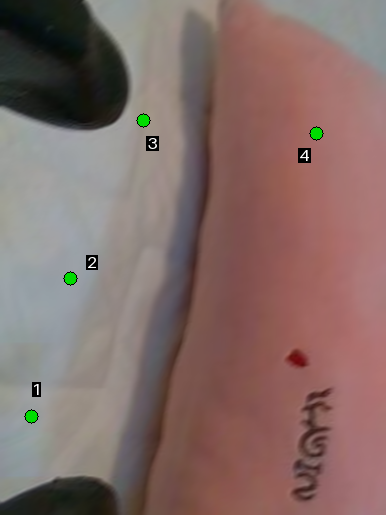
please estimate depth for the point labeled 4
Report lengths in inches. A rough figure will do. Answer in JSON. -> {"value_in": 13}
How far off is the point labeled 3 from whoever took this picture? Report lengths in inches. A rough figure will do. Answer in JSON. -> {"value_in": 13}
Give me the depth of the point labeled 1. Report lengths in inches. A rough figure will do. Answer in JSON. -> {"value_in": 11}
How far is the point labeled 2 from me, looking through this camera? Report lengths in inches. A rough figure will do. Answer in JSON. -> {"value_in": 12}
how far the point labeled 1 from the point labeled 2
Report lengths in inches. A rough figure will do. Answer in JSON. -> {"value_in": 3}
